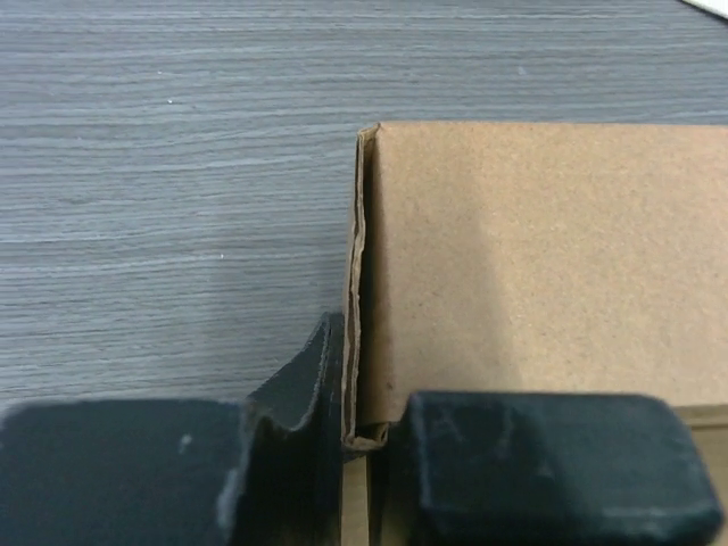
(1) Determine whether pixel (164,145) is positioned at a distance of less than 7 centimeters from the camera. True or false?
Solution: false
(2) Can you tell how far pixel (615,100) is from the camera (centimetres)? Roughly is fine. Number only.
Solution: 19
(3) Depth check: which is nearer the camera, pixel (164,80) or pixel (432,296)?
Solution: pixel (432,296)
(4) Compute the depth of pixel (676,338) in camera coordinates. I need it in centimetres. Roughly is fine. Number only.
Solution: 7
